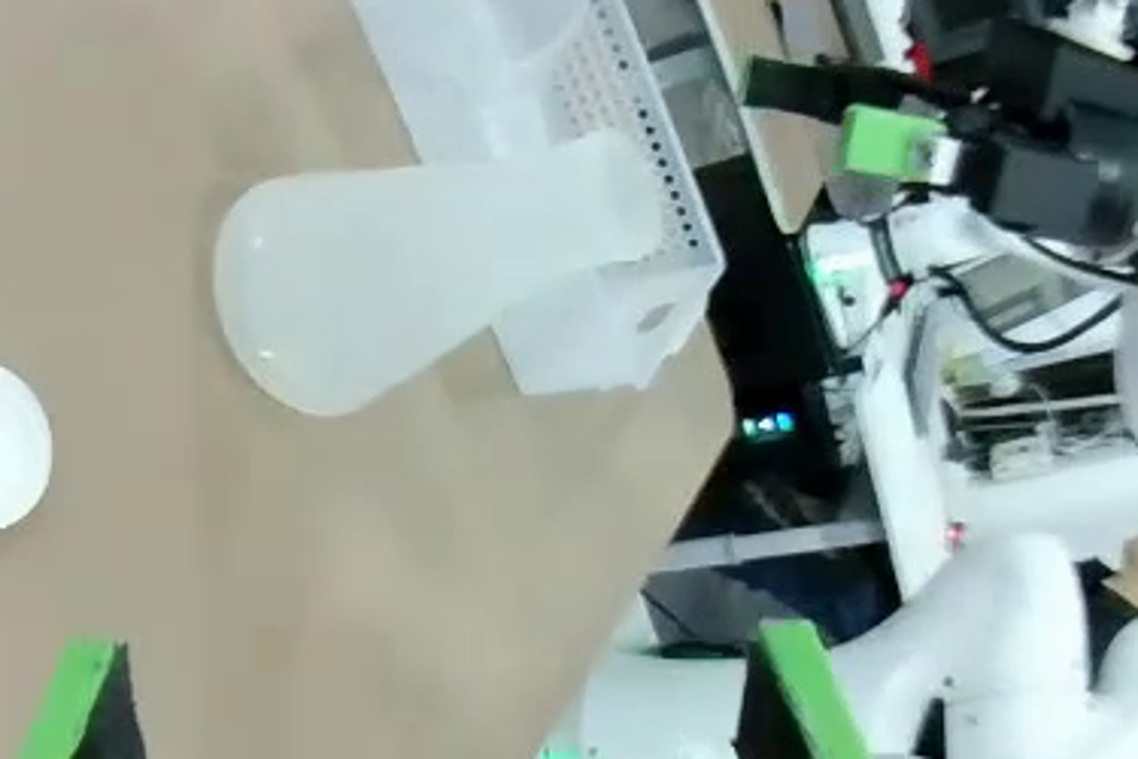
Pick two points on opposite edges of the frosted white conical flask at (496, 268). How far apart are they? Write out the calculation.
Physical size ≈ 17.3 cm
Edge pixels: (220, 309), (656, 245)
Size in pixels = √((656 - 220)² + (309 - 245)²) = 441 px
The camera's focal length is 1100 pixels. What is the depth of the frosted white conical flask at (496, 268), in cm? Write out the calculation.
Depth = focal length · physical size / size in pixels = 1100 · 17.3 / 441 = 43.2 cm
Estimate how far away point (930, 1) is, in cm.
423.0
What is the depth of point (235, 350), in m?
0.435
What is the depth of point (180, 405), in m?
0.404
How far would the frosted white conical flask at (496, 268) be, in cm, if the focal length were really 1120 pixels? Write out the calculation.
Depth = focal length · physical size / size in pixels = 1120 · 17.3 / 441 = 43.9 cm
